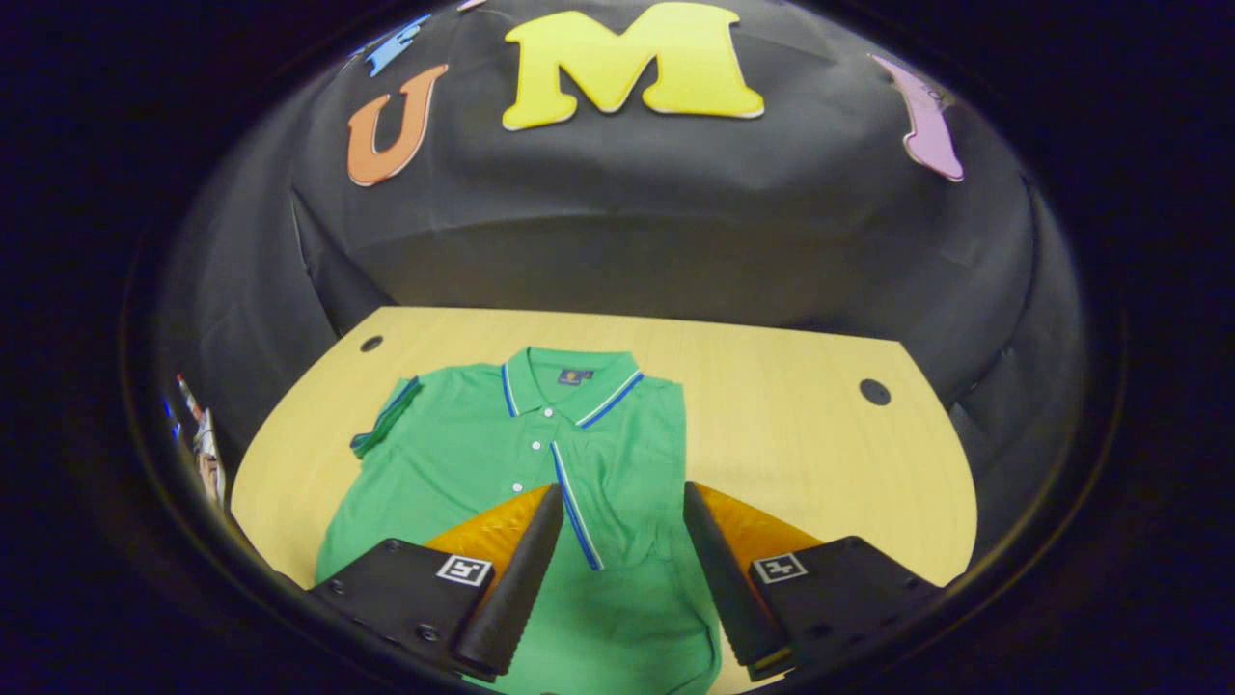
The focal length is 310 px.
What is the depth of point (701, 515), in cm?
11.0
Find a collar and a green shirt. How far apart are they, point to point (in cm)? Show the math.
Collar: pixel (598, 394), depth ≈ 35.6 cm
Green shirt: pixel (490, 430), depth ≈ 30.9 cm
Difference across the image ≈ 12.4 cm
Depth difference = 35.6 - 30.9 = 4.7 cm
Straight-line distance = sqrt(difference across the image^2 + depth difference^2) = sqrt(12.4^2 + 4.7^2) = 13.3 cm
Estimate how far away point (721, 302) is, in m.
0.453
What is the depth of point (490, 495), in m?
0.242
